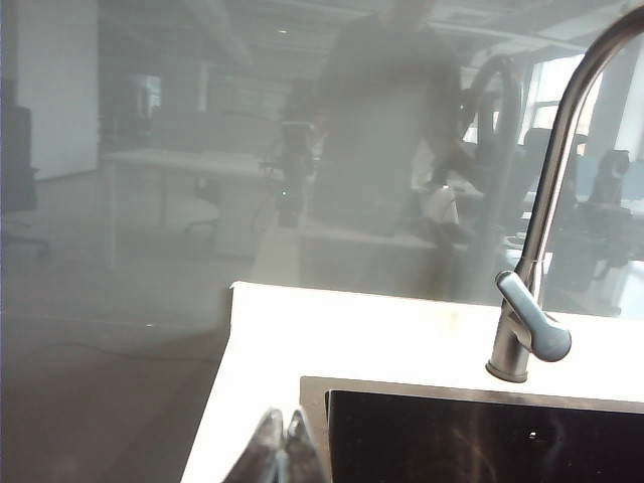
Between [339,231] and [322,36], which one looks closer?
[322,36]

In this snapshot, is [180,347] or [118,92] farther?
[180,347]

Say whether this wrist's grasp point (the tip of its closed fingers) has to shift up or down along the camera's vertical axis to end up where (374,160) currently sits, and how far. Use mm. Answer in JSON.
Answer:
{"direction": "up", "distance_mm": 138}

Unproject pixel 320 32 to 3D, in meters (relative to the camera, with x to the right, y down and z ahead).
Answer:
(-0.011, -0.235, 0.512)

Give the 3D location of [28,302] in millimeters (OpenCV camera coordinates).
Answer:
(-376, 74, 572)

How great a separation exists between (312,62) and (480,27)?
0.20 meters

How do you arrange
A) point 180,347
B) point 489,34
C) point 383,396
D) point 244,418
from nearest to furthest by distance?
1. point 244,418
2. point 383,396
3. point 489,34
4. point 180,347

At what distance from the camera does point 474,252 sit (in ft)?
1.94

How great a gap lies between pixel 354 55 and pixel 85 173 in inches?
13.47

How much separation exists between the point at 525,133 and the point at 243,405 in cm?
44.6

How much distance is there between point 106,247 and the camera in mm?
561

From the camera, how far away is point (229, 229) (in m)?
0.57

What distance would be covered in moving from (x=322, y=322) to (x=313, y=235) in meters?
0.11

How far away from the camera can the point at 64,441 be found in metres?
0.62

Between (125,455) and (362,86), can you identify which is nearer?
(362,86)

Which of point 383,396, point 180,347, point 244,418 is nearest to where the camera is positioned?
point 244,418

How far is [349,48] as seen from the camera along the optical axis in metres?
0.52

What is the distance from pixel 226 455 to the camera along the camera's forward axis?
36.1 cm

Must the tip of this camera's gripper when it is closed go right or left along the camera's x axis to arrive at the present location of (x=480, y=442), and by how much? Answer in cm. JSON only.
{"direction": "right", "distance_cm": 16.6}

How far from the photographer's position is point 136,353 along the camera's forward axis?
59.6 centimetres

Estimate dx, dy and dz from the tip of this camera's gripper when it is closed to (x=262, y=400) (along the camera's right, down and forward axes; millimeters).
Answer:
(-57, 115, 347)

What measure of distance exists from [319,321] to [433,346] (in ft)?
0.50

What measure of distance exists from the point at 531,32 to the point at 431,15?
12.0 cm

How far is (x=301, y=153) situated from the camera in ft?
1.79

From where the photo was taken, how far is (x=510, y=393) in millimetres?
497

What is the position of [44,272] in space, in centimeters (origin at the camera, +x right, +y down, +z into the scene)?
(-35.1, 3.6, 56.4)

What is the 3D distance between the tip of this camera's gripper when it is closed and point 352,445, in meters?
0.42
